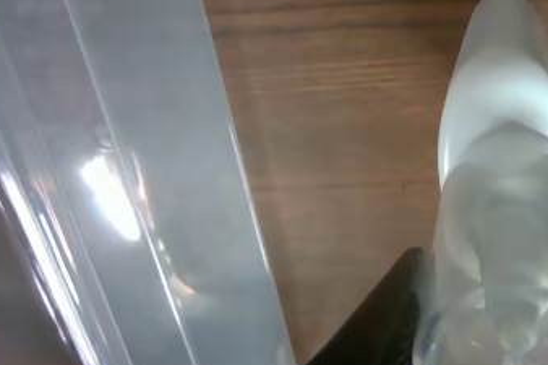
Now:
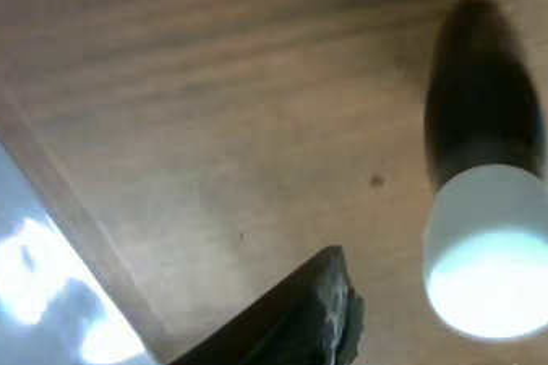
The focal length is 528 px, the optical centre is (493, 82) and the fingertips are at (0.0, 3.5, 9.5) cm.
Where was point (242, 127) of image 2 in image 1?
[440, 74]
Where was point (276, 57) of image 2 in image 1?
[508, 8]
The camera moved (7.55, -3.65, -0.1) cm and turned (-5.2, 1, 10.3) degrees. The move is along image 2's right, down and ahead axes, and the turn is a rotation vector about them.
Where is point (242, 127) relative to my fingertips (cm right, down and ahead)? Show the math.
Same point in image 1: (440, 74)
Lens distortion: small
With the camera's turn undone = (440, 74) rotated by (5.2, -1, -10.3) degrees = (426, 37)
Shift in x = 426 − 242 = 184 px
Pixels from centre = 426 − 493 = -67 px
Depth = (focal length × move right − pixels from centre × move ahead) / shift = (528 × 7.55 − (-67) × (-0.1)) / 184 = (3986.4 − 6.7) / 184 = 3979.7 / 184 = 21.6 cm
Right of the camera = (x − centre x) × depth / focal length = (242 − 493) × 21.6 / 528 = -10.3 cm
Down from the camera = (y − centre y) × depth / focal length = (127 − 82) × 21.6 / 528 = 1.8 cm
From the fingertips = (right, down, depth) − fingertips = (-10.3, 1.8, 21.6) − (0.0, 3.5, 9.5) = (-10.3, -1.7, 12.1) cm
Would closing now pinch that exact spot? no
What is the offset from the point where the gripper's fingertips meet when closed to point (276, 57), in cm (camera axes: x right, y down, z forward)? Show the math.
Same point in image 1: (508, 8)
Lens distortion: small
With the camera's turn undone = (508, 8) rotated by (5.2, -1, -10.3) degrees = (481, -42)
Shift in x = 481 − 276 = 205 px
Pixels from centre = 481 − 493 = -12 px
Depth = (focal length × move right − pixels from centre × move ahead) / shift = (528 × 7.55 − (-12) × (-0.1)) / 205 = (3986.4 − 1.2) / 205 = 3985.2 / 205 = 19.4 cm
Right of the camera = (x − centre x) × depth / focal length = (276 − 493) × 19.4 / 528 = -8.0 cm
Down from the camera = (y − centre y) × depth / focal length = (57 − 82) × 19.4 / 528 = -0.9 cm
From the fingertips = (right, down, depth) − fingertips = (-8.0, -0.9, 19.4) − (0.0, 3.5, 9.5) = (-8.0, -4.4, 9.9) cm
Would closing now pinch that exact spot? no
